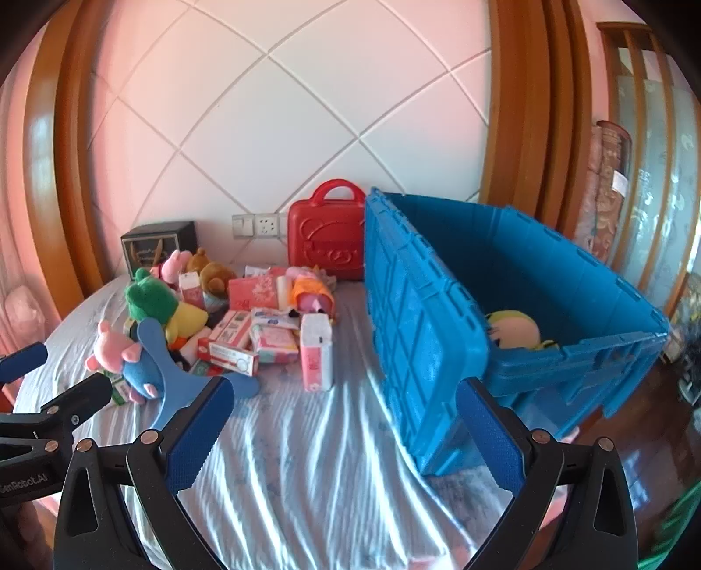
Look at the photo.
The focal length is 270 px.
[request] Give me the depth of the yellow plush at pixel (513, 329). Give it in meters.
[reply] 0.35
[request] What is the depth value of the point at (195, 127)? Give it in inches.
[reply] 25
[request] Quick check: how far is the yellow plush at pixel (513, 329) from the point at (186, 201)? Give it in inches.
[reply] 38
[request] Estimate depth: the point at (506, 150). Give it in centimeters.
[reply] 65
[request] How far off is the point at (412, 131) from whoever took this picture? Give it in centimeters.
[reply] 72
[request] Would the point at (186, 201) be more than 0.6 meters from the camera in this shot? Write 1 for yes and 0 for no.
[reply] 1
